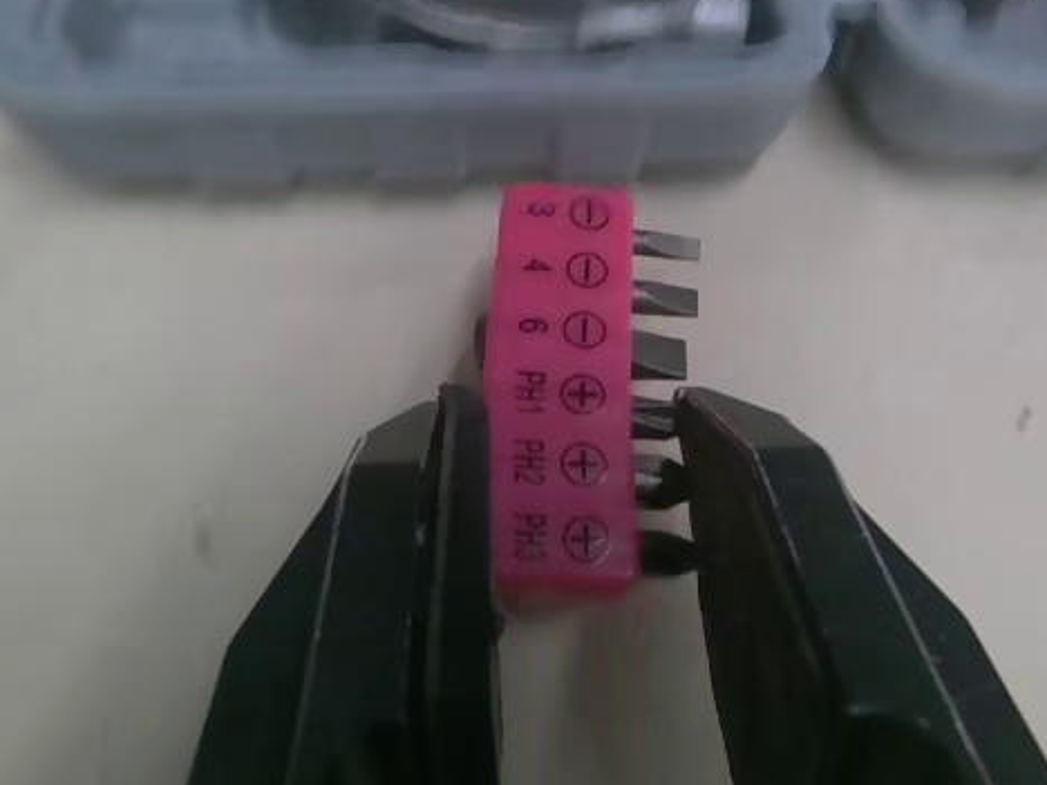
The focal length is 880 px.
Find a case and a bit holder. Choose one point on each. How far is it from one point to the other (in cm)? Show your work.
Case: pixel (365, 133), depth ≈ 11.7 cm
Bit holder: pixel (564, 374), depth ≈ 9.7 cm
Offset across the image ≈ 4.0 cm
Depth offset = 11.7 − 9.7 = 2.0 cm
Straight-line distance = √(offset across the image² + depth offset²) = √(4.0² + 2.0²) = 4.5 cm
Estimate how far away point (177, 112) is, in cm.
11.2
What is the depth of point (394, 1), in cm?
13.0
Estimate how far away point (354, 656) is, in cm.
5.9
